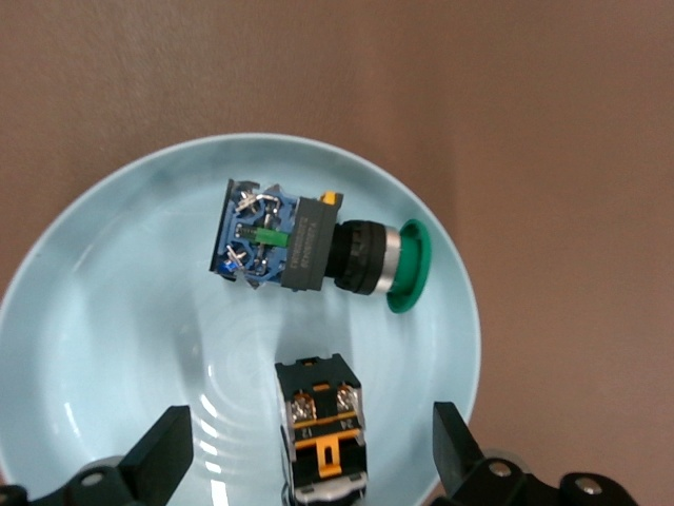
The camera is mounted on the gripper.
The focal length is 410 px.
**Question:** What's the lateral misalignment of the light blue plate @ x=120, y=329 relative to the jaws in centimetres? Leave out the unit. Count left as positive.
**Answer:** +7.5

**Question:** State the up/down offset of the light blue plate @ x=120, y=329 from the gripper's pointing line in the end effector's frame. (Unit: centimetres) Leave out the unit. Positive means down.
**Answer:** -3.5

